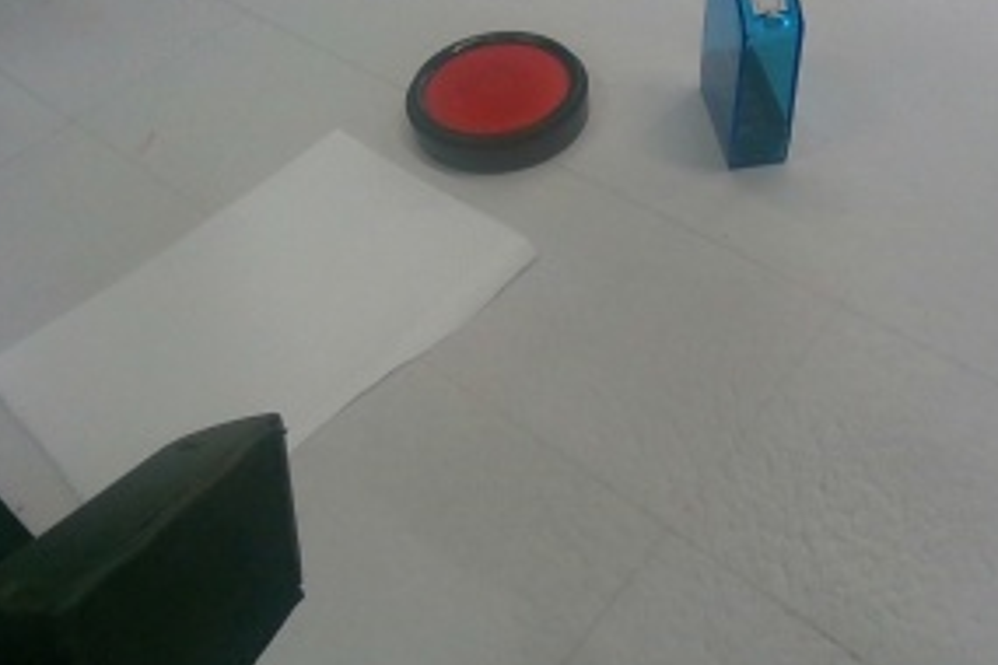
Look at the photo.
If someone behind the camera can't find the disc, should I say check to the left or right of the blue block near [751, 68]? Answer: left
Which direction, left or right as seen by the camera, moves the disc horizontally farther from the blue block near [751, 68]? Answer: left
